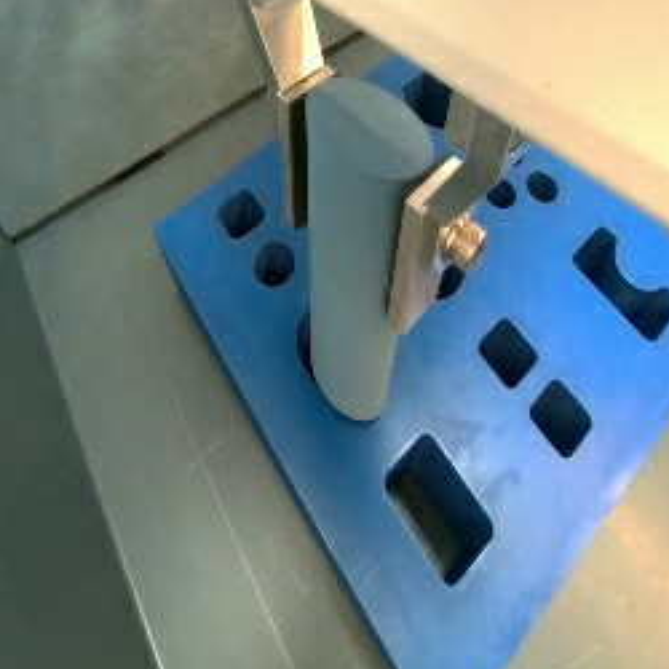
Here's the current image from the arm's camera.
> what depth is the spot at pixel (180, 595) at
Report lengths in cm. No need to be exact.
Approximately 20 cm.
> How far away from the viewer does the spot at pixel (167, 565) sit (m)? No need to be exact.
The depth is 0.21 m.
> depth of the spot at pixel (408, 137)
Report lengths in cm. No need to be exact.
Roughly 11 cm.
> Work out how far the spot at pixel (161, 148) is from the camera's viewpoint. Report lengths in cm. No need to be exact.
The depth is 32 cm.
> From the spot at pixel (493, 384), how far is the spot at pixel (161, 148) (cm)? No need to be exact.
About 27 cm, straight-line.
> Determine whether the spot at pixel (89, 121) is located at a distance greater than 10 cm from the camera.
yep
